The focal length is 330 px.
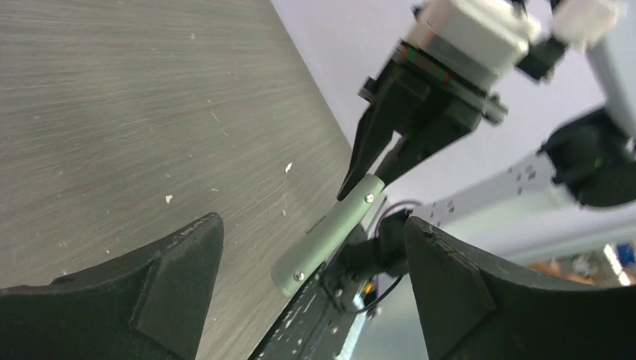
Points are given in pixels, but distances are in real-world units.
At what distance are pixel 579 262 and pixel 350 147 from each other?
0.69m

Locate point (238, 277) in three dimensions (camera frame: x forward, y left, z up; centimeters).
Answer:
(37.9, 9.2, -11.2)

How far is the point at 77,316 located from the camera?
0.193 feet

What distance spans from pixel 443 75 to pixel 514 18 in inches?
2.36

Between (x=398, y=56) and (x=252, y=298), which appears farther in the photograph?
(x=252, y=298)

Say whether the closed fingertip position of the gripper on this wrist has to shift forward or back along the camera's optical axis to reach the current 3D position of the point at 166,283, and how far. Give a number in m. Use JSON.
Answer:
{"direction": "back", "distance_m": 0.057}

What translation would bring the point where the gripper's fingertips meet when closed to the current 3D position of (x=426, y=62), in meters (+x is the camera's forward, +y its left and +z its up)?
(0.037, -0.065, 0.087)

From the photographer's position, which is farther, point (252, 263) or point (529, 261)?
point (529, 261)

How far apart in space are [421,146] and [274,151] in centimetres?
34.5

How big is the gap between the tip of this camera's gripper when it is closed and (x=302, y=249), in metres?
0.08

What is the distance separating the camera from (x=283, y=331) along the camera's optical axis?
0.40m

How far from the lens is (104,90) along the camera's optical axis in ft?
1.09

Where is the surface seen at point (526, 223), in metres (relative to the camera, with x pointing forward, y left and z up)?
(0.683, -0.443, -0.087)

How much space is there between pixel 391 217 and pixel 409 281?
0.29 meters

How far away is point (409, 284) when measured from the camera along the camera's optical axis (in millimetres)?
734

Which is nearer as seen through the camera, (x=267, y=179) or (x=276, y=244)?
(x=276, y=244)

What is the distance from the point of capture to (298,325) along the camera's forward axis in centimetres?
42.3

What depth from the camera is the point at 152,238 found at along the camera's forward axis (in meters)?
0.31

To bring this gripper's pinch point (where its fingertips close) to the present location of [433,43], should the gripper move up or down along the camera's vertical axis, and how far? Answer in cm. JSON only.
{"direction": "up", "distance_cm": 9.3}

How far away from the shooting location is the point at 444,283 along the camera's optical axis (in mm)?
102

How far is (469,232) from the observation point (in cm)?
43.7

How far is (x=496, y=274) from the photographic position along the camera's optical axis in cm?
7.8

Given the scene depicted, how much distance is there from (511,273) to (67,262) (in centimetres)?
30.3

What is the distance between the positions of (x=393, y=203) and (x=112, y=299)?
0.82 meters

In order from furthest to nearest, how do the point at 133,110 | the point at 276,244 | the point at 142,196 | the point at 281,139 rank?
the point at 281,139
the point at 276,244
the point at 133,110
the point at 142,196

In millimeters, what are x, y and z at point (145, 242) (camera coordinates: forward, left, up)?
(307, 165, -58)

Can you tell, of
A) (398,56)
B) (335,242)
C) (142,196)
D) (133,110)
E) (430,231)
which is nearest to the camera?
(430,231)
